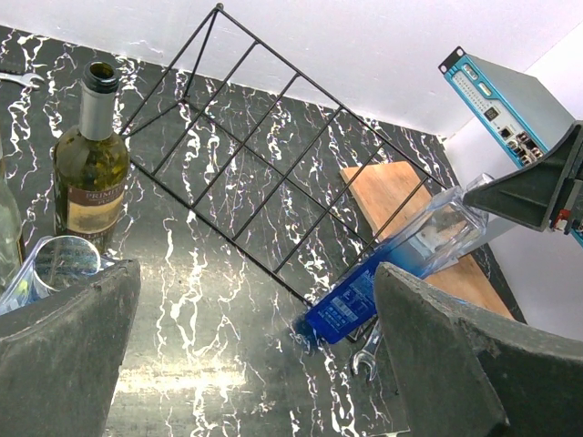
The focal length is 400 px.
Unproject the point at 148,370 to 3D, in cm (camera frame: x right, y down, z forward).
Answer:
(-17.8, 19.0, 47.4)

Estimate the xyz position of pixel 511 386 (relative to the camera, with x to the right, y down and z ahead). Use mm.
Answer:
(38, 29, 71)

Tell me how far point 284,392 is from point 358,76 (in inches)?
27.31

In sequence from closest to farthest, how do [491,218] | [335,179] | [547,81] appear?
[491,218]
[335,179]
[547,81]

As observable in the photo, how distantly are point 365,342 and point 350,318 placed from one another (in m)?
0.10

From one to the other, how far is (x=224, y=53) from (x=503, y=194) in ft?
1.99

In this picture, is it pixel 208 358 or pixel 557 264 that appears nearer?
pixel 208 358

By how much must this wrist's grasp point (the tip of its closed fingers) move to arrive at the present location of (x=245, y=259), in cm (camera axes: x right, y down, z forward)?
(-6.0, 4.7, 47.7)

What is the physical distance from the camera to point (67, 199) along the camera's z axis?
0.39 metres

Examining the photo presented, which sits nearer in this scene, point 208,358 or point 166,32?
point 208,358

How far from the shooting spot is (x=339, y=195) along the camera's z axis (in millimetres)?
768

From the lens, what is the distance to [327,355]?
0.60 m

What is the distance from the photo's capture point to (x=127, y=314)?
0.13 metres

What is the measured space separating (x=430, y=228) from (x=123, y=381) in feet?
1.32

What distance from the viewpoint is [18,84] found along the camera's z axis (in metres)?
0.60

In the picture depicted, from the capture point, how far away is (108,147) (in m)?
0.37

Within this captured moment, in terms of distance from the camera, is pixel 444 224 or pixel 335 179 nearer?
pixel 444 224

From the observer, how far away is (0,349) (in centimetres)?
6.7

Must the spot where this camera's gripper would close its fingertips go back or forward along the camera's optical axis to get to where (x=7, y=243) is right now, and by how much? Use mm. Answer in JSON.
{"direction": "forward", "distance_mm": 216}

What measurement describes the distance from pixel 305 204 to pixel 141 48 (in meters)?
0.44

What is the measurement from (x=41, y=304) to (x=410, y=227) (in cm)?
43.0

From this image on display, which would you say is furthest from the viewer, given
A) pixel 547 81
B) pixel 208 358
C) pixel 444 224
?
pixel 547 81

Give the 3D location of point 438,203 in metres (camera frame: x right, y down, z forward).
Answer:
(0.163, -0.017, 0.451)

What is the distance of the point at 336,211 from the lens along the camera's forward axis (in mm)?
783

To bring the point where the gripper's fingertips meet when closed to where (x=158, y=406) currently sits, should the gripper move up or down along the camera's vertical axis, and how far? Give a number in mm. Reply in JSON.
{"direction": "down", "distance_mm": 207}

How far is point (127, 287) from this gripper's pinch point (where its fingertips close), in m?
0.05

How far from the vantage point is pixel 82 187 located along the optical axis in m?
0.38
